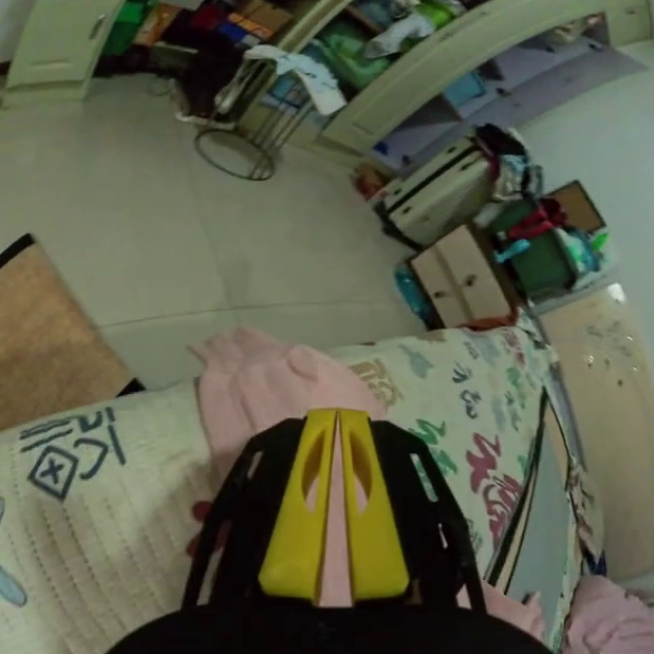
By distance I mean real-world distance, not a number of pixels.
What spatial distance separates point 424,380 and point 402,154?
280.8cm

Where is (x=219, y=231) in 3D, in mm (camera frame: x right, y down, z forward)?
(-440, -409, 1189)

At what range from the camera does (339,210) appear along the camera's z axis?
1935 mm

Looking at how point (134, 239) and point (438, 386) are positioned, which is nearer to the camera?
point (438, 386)

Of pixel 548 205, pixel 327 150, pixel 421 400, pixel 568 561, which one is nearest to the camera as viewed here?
pixel 421 400

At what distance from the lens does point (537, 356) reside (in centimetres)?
149.6

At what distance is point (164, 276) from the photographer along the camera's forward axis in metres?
0.935

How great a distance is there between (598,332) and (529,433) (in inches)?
57.19

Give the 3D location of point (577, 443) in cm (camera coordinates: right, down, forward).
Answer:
(180.6, 70.8, 154.3)

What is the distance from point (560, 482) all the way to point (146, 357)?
5.674ft

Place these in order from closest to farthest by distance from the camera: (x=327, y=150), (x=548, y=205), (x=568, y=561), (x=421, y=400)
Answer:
(x=421, y=400) < (x=568, y=561) < (x=548, y=205) < (x=327, y=150)

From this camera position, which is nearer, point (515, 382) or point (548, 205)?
point (515, 382)

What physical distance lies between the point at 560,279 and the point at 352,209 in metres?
1.441

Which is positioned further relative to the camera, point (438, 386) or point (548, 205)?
point (548, 205)

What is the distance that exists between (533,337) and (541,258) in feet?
1.677

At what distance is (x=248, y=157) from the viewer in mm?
1600

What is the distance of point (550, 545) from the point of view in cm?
62.4

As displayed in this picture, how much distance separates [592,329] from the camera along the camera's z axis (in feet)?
5.254

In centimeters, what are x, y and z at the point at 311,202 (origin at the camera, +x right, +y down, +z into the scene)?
(-9.7, -76.0, 176.4)

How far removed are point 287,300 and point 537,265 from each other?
1.517 metres

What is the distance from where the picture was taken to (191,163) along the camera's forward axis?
1.297m

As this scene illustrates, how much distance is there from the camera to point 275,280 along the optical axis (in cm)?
125.2

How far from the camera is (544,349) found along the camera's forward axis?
5.338 ft
